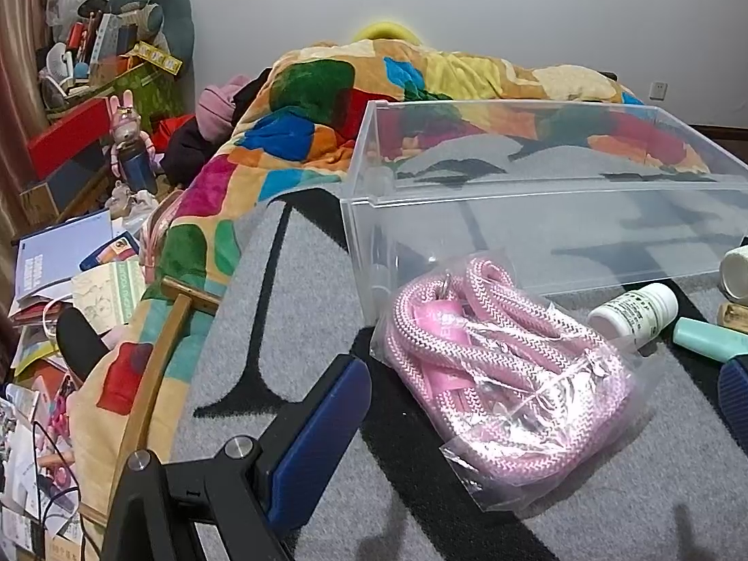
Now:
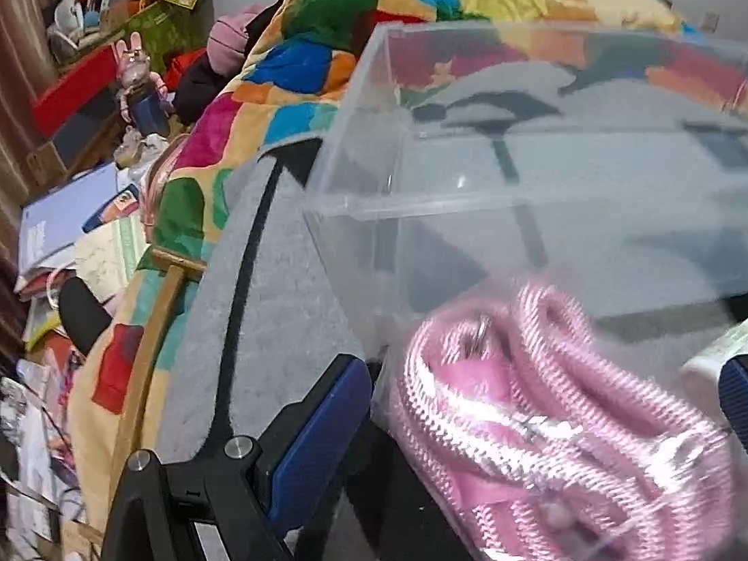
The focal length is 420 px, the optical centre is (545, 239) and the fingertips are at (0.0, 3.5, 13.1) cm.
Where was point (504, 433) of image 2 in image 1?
[459, 339]
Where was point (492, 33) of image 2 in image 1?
[454, 110]
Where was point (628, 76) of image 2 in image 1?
[570, 143]
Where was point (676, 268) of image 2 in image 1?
[590, 269]
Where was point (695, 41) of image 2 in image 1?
[625, 108]
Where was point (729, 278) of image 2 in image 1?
[634, 273]
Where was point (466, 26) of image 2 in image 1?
[431, 105]
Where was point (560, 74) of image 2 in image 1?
[512, 144]
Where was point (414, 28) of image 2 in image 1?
[393, 104]
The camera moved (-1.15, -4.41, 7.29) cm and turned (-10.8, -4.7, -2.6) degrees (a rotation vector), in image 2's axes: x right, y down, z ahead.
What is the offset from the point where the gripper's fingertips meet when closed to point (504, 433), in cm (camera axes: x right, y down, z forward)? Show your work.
In image 1: (459, 339)
Lens distortion: noticeable, but triangulation still works here
With the camera's turn undone = (459, 339) rotated by (10.8, 4.7, 2.6) degrees = (494, 254)
Disparity in y = 254 - 433 = -179 px
Pixels from centre = 254 - 239 = 15 px
Depth = (focal length · move down - pixels from centre · move ahead) / disparity = (420 · (-4.41) - 15 · 7.29) / (-179) = (-1852.2 - 109.35) / (-179) = -1961.55 / (-179) = 11.0 cm
Right of the camera ≈ -1.1 cm
Down from the camera ≈ 5.6 cm
Offset = (right, down, depth) - fingertips = (-1.1, 5.6, 11.0) - (0.0, 3.5, 13.1) = (-1.1, 2.1, -2.1) cm
Between the fingers? maybe
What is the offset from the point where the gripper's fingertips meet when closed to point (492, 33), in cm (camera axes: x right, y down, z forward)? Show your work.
In image 1: (454, 110)
Lens distortion: too large to triangulate
Depth by eye ≈ 21.7 cm
Right of the camera ≈ -3.0 cm
Down from the camera ≈ -11.8 cm
Offset = (right, down, depth) - fingertips = (-3.0, -11.8, 21.7) - (0.0, 3.5, 13.1) = (-3.0, -15.3, 8.6) cm
Between the fingers? no
